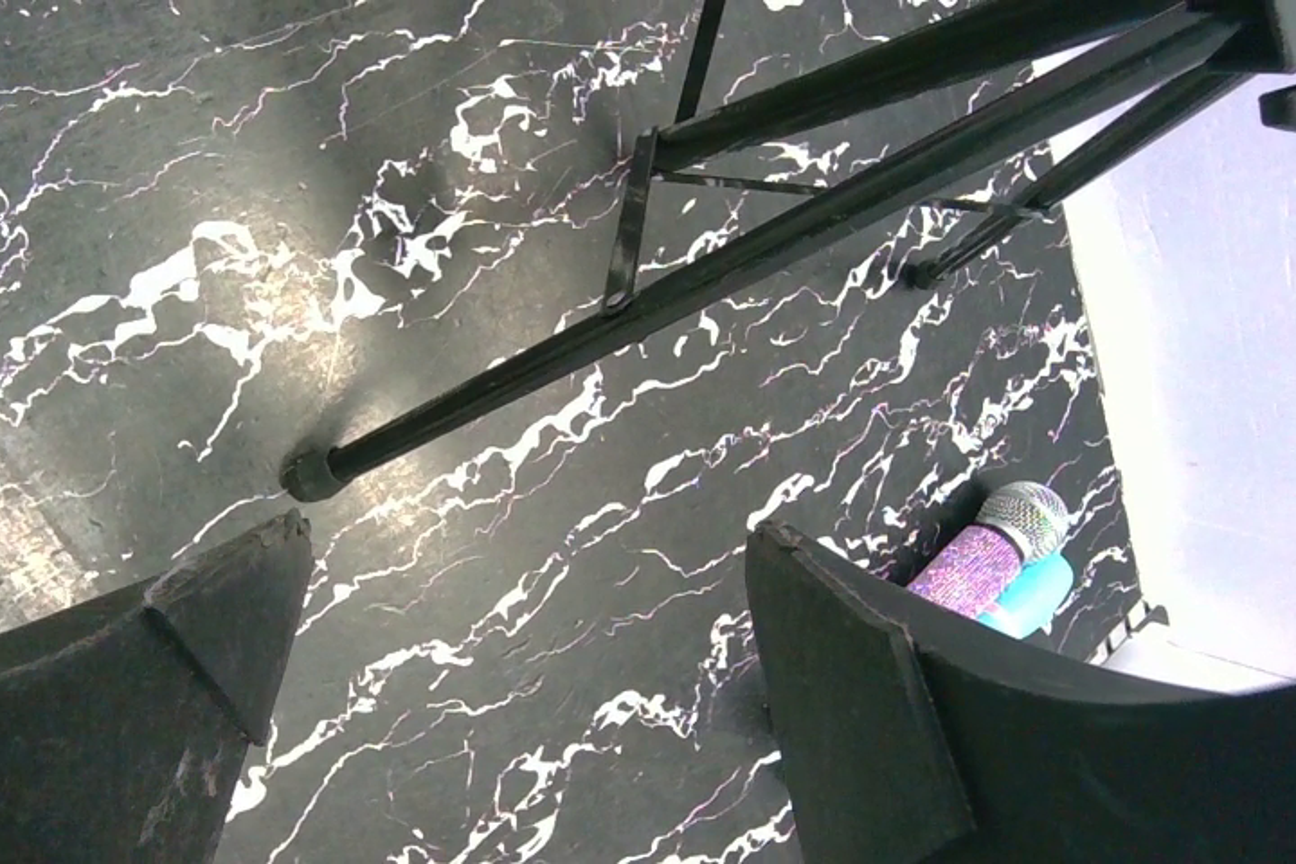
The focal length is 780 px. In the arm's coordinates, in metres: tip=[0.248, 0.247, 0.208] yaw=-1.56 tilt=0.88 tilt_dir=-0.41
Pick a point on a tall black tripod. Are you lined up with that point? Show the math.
Tall black tripod: at (1183, 49)
Where the gripper would land if lowered vertically: (346, 454)
Gap right in the picture ≈ 0.122 m
Gap up in the picture ≈ 0.094 m
Picture right, in the arm's axes = (cos(yaw), sin(yaw)) = (cos(-1.56), sin(-1.56)) = (0.011, -1.000)
Picture up, in the arm's axes = (-sin(yaw), cos(yaw)) = (1.000, 0.011)
Move = gap right × picture right + gap up × picture up = 0.122 × (0.011, -1.000) + 0.094 × (1.000, 0.011) = (0.095, -0.121) m
Target = tip + move = (0.248, 0.247) + (0.095, -0.121) = (0.343, 0.126) m
Length of the move = √(0.095² + (-0.121)²) = 0.154 m
Lined up (within 0.02 m)? 0.154 ≥ 0.02, so no
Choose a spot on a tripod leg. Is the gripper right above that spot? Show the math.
Tripod leg: at (1194, 99)
Where the gripper would land if lowered vertically: (346, 454)
Gap right in the picture ≈ 0.199 m
Gap up in the picture ≈ 0.105 m
Picture right, in the arm's axes = (cos(yaw), sin(yaw)) = (cos(-1.56), sin(-1.56)) = (0.011, -1.000)
Picture up, in the arm's axes = (-sin(yaw), cos(yaw)) = (1.000, 0.011)
Move = gap right × picture right + gap up × picture up = 0.199 × (0.011, -1.000) + 0.105 × (1.000, 0.011) = (0.107, -0.198) m
Target = tip + move = (0.248, 0.247) + (0.107, -0.198) = (0.355, 0.049) m
Length of the move = √(0.107² + (-0.198)²) = 0.225 m
Lined up (within 0.02 m)? 0.225 ≥ 0.02, so no
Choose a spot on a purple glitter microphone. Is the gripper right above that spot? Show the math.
Purple glitter microphone: at (1014, 535)
Where the gripper would land if lowered vertically: (346, 454)
Gap right in the picture ≈ 0.407 m
Gap up in the picture ≈ -0.073 m
Picture right, in the arm's axes = (cos(yaw), sin(yaw)) = (cos(-1.56), sin(-1.56)) = (0.011, -1.000)
Picture up, in the arm's axes = (-sin(yaw), cos(yaw)) = (1.000, 0.011)
Move = gap right × picture right + gap up × picture up = 0.407 × (0.011, -1.000) + (-0.073) × (1.000, 0.011) = (-0.069, -0.408) m
Target = tip + move = (0.248, 0.247) + (-0.069, -0.408) = (0.179, -0.161) m
Length of the move = √((-0.069)² + (-0.408)²) = 0.414 m
Lined up (within 0.02 m)? 0.414 ≥ 0.02, so no
